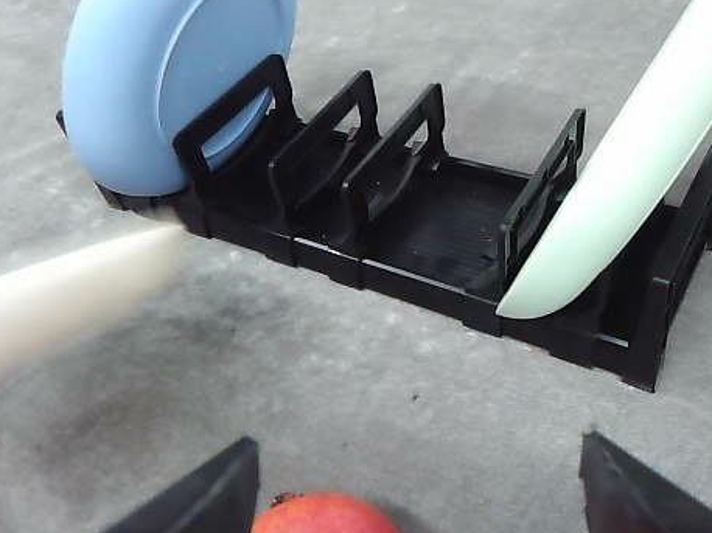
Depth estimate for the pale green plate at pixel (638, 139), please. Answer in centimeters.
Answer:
23.0 centimeters
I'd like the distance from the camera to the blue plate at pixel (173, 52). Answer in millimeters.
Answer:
399 millimeters
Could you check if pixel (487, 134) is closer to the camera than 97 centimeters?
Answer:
yes
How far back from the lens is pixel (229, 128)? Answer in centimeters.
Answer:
48.7 centimeters
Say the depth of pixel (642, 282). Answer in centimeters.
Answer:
32.3 centimeters
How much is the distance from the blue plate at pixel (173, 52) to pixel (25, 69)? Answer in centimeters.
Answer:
40.3 centimeters
